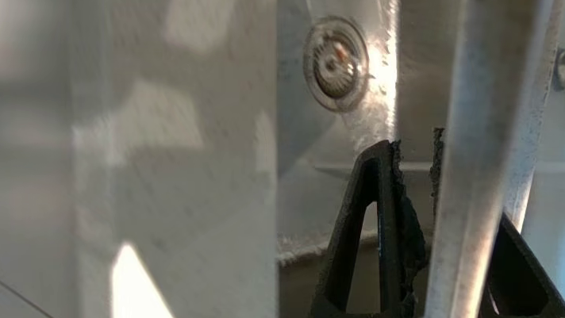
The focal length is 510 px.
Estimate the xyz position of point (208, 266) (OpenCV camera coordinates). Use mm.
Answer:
(-38, 56, 277)

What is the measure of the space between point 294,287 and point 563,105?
40.5 centimetres

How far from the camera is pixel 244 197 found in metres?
0.29

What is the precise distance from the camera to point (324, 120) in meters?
0.64

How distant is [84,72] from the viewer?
251 mm

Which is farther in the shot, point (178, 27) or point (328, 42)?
point (328, 42)

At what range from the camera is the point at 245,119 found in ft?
0.94

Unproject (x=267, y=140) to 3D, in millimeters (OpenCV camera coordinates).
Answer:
(-7, -10, 298)

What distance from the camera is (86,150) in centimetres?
25.4

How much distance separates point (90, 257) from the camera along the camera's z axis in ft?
0.85

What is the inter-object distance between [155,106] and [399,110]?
50.7 cm

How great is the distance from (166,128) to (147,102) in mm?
15

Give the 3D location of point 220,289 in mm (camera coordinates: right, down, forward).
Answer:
(-33, 70, 282)

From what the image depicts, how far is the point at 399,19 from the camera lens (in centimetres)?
70.0

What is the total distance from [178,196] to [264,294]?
8.2 cm

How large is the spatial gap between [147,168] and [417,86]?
0.51 metres

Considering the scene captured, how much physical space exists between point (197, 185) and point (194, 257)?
0.122ft

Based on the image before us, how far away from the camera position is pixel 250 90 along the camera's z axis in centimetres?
28.8

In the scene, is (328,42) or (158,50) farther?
(328,42)

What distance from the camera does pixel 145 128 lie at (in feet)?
0.83
